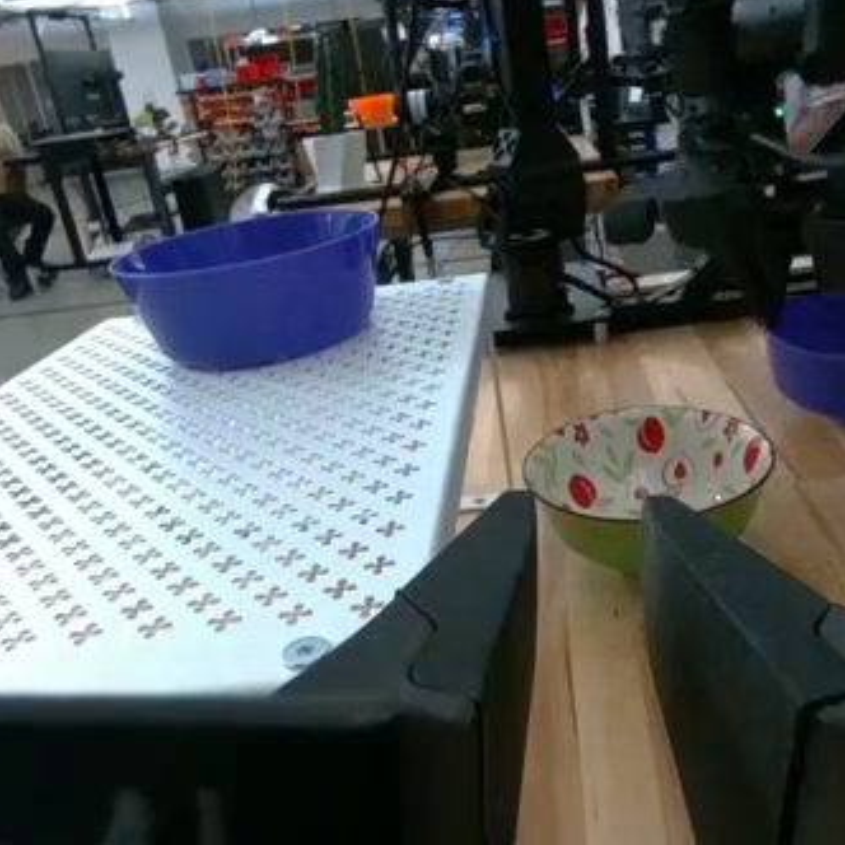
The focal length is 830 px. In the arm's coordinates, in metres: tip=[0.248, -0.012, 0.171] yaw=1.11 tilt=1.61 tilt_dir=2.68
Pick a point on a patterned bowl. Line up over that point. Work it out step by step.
Patterned bowl: pixel (683, 451)
Where the gripper would land: (632, 803)
Offset right in the image ≈ 0.055 m
Offset up in the image ≈ 0.302 m
Image right, in the arm's axes = (cos(yaw), sin(yaw)) = (cos(1.11), sin(1.11)) = (0.445, 0.896)
Image up, in the arm's axes = (-sin(yaw), cos(yaw)) = (-0.896, 0.445)
Move = offset right * image right + offset up * image up = 0.055 * (0.445, 0.896) + 0.302 * (-0.896, 0.445) = (-0.246, 0.184) m
Target = tip + move = (0.248, -0.012) + (-0.246, 0.184) = (0.002, 0.172) m
Length of the move = sqrt((-0.246)^2 + 0.184^2) = 0.307 m
Already lined up (within 0.02 m)? 0.307 >= 0.02, so no
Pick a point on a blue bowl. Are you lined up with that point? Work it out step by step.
Blue bowl: pixel (248, 288)
Where the gripper would land: (632, 803)
Offset right in the image ≈ -0.138 m
Offset up in the image ≈ 0.267 m
Image right, in the arm's axes = (cos(yaw), sin(yaw)) = (cos(1.11), sin(1.11)) = (0.445, 0.896)
Image up, in the arm's axes = (-sin(yaw), cos(yaw)) = (-0.896, 0.445)
Move = offset right * image right + offset up * image up = -0.138 * (0.445, 0.896) + 0.267 * (-0.896, 0.445) = (-0.301, -0.005) m
Target = tip + move = (0.248, -0.012) + (-0.301, -0.005) = (-0.053, -0.017) m
Length of the move = sqrt((-0.301)^2 + (-0.005)^2) = 0.301 m
Lined up (within 0.02 m)? 0.301 >= 0.02, so no
